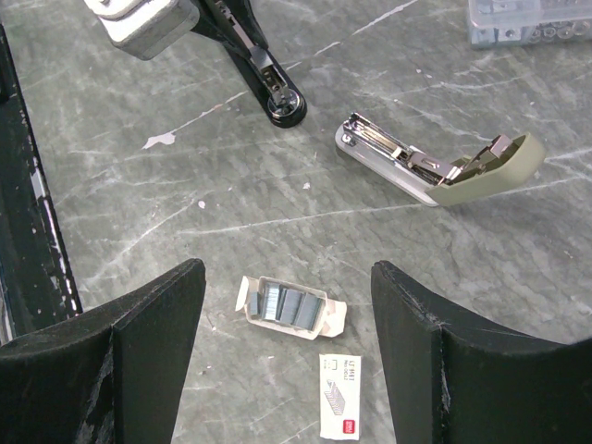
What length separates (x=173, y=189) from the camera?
0.37 metres

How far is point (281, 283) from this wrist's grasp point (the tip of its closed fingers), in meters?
0.17

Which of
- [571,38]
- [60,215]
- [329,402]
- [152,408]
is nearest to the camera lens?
[152,408]

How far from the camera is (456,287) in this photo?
299 millimetres

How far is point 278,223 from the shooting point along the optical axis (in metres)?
0.34

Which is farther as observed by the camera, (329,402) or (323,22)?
(323,22)

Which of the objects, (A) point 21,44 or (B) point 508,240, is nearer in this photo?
(B) point 508,240

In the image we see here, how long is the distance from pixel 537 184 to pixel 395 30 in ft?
0.62

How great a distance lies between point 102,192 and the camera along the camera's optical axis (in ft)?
1.25

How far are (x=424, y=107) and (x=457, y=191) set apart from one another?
0.12 meters

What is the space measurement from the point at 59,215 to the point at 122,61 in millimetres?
174

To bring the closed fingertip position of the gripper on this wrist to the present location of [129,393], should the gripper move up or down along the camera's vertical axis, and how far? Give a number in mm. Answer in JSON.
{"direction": "down", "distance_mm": 19}

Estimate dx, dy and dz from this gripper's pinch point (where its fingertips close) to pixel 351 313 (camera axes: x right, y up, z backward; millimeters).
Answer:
(46, -52, -159)

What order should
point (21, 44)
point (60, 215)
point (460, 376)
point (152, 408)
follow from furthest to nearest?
point (21, 44)
point (60, 215)
point (152, 408)
point (460, 376)

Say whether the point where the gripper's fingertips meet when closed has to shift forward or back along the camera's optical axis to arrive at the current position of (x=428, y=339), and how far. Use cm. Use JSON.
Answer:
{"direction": "back", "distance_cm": 6.7}

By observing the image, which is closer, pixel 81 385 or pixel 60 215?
pixel 81 385

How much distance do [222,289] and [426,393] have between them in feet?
0.86

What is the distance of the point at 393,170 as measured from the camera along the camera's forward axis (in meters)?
0.31

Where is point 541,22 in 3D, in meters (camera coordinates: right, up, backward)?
(0.194, 0.158, -0.310)

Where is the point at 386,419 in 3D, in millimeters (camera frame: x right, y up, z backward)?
(64, -140, -283)

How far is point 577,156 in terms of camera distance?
309 mm

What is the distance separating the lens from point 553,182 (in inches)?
12.08

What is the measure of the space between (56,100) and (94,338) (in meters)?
0.43

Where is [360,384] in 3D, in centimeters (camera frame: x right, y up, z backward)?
(4.7, -11.9, -29.3)

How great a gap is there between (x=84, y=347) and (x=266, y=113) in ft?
1.04

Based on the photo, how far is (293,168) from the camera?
0.35 m

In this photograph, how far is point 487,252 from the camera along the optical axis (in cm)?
30.2
